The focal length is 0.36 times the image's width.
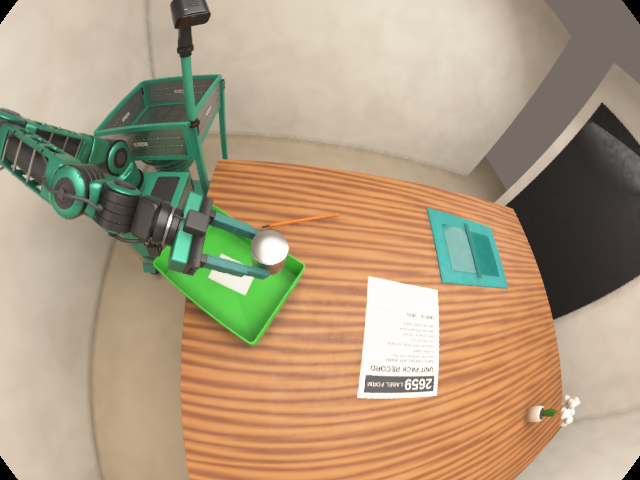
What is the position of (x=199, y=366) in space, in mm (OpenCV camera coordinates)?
(-331, 348, 514)

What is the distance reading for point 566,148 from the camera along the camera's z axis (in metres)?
1.178

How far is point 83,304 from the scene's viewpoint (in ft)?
2.915

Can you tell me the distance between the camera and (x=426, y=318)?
0.737 m

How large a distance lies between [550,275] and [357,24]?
2779mm

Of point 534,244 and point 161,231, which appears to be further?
point 534,244

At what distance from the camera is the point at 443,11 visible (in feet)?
3.307

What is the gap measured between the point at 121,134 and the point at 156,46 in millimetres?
1439

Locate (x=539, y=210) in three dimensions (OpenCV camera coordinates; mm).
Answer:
(2216, -298, 1592)

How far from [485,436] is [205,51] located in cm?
291.4

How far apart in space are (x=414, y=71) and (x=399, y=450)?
8.135 ft

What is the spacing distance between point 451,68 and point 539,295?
6.530ft

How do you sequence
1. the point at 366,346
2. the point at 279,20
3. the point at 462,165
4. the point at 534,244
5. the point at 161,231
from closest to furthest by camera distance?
the point at 161,231
the point at 366,346
the point at 279,20
the point at 534,244
the point at 462,165

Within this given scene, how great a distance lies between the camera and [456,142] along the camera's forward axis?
2.264 meters

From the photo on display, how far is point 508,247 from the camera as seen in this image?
107.3 cm

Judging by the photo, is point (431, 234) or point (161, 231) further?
point (431, 234)

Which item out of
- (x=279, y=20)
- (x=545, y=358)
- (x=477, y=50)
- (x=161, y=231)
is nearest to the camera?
(x=161, y=231)

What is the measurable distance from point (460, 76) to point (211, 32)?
7.235ft

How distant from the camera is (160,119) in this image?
33.01 inches

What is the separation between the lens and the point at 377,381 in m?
0.598

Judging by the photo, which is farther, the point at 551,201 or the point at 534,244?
the point at 534,244

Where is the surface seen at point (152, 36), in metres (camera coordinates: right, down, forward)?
(-1.362, -1.654, 1.003)

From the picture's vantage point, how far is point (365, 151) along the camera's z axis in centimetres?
239.9
